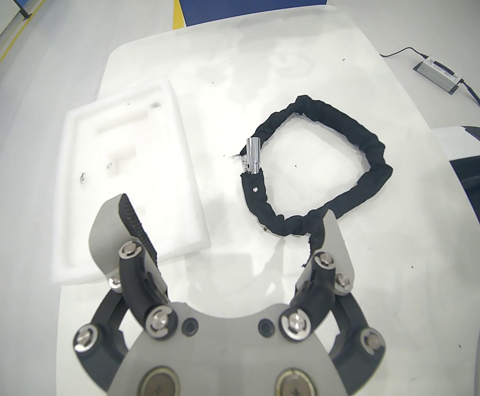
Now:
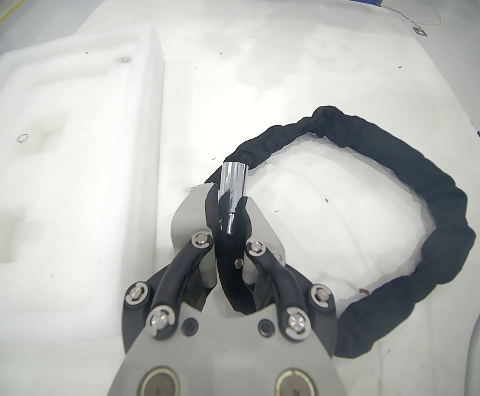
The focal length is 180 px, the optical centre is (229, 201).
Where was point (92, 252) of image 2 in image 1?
[176, 213]
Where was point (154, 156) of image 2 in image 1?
[190, 161]
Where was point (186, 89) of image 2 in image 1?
[196, 114]
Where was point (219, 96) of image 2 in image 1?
[218, 114]
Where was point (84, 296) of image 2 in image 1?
[178, 233]
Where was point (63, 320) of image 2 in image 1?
[171, 245]
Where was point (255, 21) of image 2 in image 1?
[231, 50]
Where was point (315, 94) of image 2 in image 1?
[282, 98]
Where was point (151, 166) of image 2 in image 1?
[190, 167]
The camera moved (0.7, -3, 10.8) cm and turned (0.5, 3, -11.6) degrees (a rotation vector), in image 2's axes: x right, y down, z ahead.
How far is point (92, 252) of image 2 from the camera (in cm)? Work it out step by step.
In image 1: (176, 213)
Lens distortion: too large to triangulate
Depth ~ 11.0 cm
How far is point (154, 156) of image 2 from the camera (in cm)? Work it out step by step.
In image 1: (190, 161)
Lens distortion: small
Corrected for the turn = (190, 161) rotated by (-0.5, -3, 11.6) degrees = (189, 154)
Parallax in x = 189 - 154 = 35 px
Pixels from centre = 189 - 229 = -40 px
Depth = (focal length * move right - pixels from centre * move ahead) / parallax = (180 * 0.7 - (-40) * 10.8) / 35 = (126 - (-432)) / 35 = 558 / 35 = 15.9 cm
